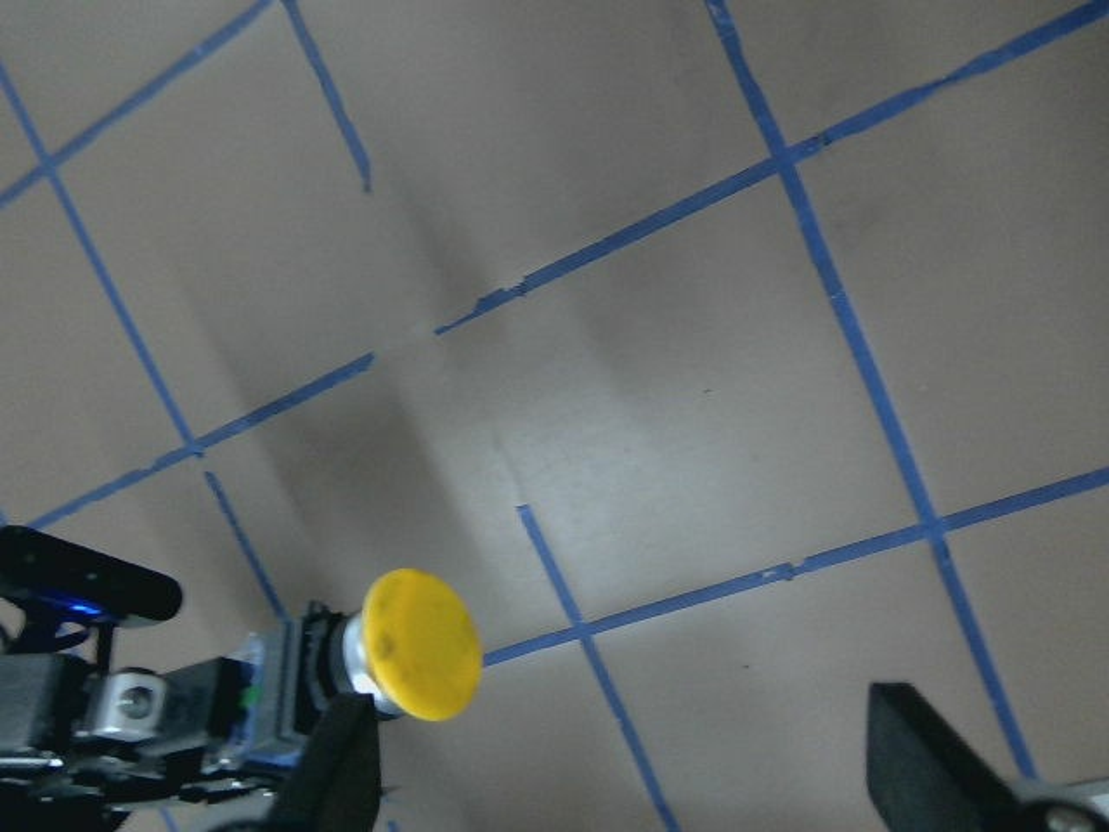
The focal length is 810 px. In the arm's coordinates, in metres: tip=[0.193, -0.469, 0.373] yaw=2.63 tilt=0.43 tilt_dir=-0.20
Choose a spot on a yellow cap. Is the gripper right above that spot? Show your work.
Yellow cap: pixel (402, 605)
Spot straight below the gripper: (822, 370)
Offset right in the image ≈ -0.155 m
Offset up in the image ≈ -0.075 m
Image right, in the arm's axes = (cos(yaw), sin(yaw)) = (cos(2.63), sin(2.63)) = (-0.872, 0.490)
Image up, in the arm's axes = (-sin(yaw), cos(yaw)) = (-0.490, -0.872)
Move = offset right × image right + offset up × image up = -0.155 × (-0.872, 0.490) + (-0.075) × (-0.490, -0.872) = (0.172, -0.011) m
Goal = tip + move = (0.193, -0.469) + (0.172, -0.011) = (0.365, -0.480) m
Distance to move = √(0.172² + (-0.011)²) = 0.172 m
Lined up (within 0.02 m)? 0.172 ≥ 0.02, so no
